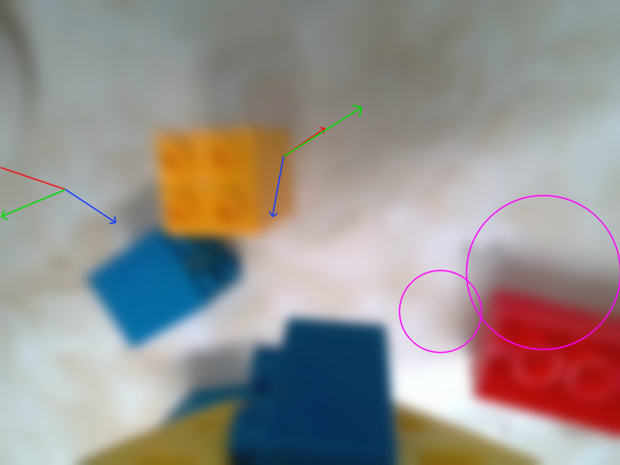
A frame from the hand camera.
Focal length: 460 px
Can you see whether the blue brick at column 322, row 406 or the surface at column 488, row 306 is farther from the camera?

surface at column 488, row 306

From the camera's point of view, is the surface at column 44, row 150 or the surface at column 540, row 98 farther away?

surface at column 44, row 150

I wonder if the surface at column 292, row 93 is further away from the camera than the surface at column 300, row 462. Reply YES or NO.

YES

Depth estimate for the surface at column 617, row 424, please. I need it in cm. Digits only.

13.8

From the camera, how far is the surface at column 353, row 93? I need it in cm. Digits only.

16.0

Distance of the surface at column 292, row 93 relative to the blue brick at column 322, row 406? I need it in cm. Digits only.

12.3

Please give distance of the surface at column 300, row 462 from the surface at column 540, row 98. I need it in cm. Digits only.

13.3

